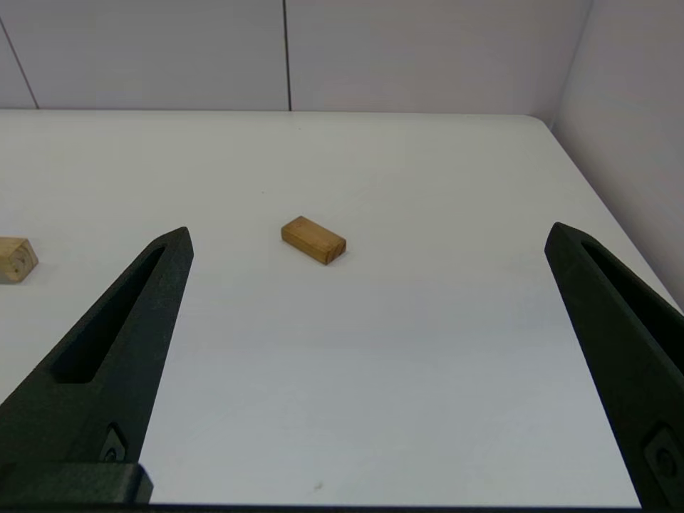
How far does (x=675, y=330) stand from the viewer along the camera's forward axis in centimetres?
9.0

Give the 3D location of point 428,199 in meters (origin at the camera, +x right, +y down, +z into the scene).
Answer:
(0.093, -0.061, 0.504)

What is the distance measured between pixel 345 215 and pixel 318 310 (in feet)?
0.45

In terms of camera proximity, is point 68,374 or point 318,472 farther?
point 318,472

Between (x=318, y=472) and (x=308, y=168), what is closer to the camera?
(x=318, y=472)

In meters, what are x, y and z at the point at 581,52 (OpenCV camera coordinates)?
(0.304, -0.260, 0.595)

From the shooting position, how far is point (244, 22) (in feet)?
1.92

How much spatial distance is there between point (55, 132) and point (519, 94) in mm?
651

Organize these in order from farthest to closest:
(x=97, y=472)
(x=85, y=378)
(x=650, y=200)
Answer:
(x=650, y=200) > (x=85, y=378) > (x=97, y=472)

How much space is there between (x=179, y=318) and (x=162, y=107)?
1.392ft

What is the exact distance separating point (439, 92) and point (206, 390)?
1.689 ft

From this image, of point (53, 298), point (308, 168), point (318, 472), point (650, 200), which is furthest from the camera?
point (308, 168)

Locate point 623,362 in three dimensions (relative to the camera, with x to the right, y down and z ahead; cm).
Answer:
(5.5, 2.1, 9.1)

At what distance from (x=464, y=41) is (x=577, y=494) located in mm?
533

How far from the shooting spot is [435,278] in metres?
0.40

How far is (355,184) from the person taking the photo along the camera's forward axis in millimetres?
529

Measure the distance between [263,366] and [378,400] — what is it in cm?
8.5

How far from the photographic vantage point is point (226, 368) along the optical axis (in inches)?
12.81

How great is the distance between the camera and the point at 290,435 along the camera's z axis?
28.7 centimetres

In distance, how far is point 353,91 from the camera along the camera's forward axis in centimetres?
64.4

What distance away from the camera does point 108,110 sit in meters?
0.68

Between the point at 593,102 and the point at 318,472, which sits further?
the point at 593,102

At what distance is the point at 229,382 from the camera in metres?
0.32
